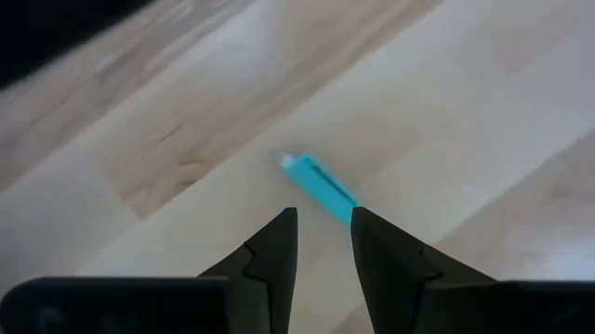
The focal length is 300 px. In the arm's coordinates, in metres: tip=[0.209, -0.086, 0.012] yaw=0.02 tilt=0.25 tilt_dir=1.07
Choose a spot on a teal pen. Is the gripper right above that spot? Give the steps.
Teal pen: at (320, 186)
Where the gripper would land: (315, 204)
Error right in the image: about 0.001 m
Error up in the image: about 0.009 m
Image right, in the arm's axes = (cos(yaw), sin(yaw)) = (cos(0.02), sin(0.02)) = (1.000, 0.020)
Image up, in the arm's axes = (-sin(yaw), cos(yaw)) = (-0.020, 1.000)
Move = error right * image right + error up * image up = 0.001 * (1.000, 0.020) + 0.009 * (-0.020, 1.000) = (0.001, 0.009) m
New position = tip + move = (0.209, -0.086) + (0.001, 0.009) = (0.210, -0.077) m
Length of the move = sqrt(0.001^2 + 0.009^2) = 0.009 m
Lined up (within 0.02 m)? 0.009 < 0.02, so yes
